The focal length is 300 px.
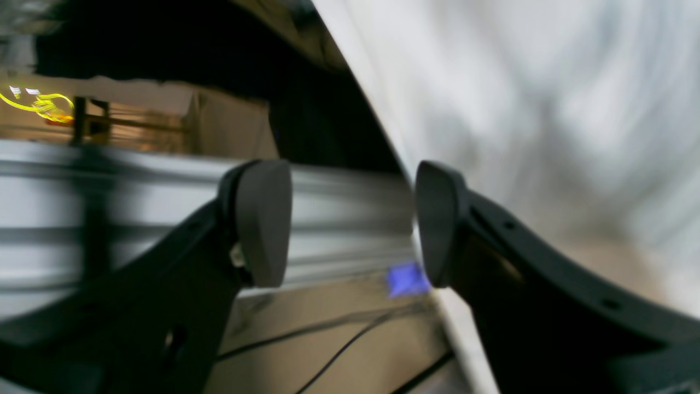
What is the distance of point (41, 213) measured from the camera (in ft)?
0.385

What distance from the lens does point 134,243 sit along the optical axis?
136mm

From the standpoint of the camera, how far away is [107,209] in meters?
0.131

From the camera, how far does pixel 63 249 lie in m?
0.120

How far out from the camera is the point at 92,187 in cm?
13.0

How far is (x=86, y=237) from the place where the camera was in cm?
12.5

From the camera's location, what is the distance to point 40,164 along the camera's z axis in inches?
4.81
